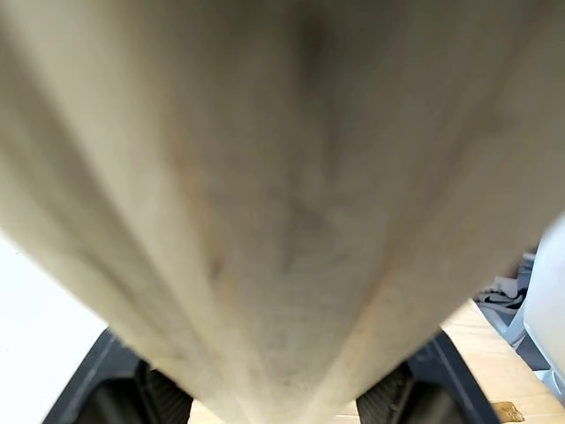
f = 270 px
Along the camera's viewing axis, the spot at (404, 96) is 58 mm out.
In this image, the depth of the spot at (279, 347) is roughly 62 mm.
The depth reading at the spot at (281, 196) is 61 mm.
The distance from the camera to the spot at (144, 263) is 69 mm.
